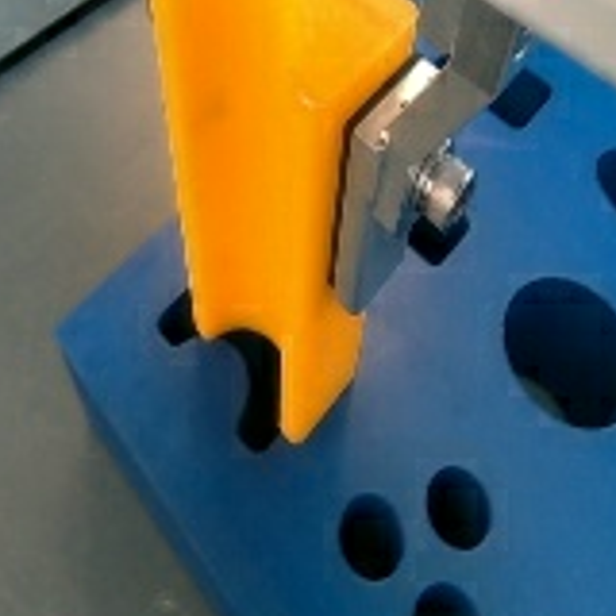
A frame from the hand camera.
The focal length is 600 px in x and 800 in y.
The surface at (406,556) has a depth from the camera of 17 centimetres.
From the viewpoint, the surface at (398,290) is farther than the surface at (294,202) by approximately 9 centimetres.
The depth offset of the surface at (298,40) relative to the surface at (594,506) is -7 centimetres.
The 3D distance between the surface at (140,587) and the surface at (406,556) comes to 10 centimetres.
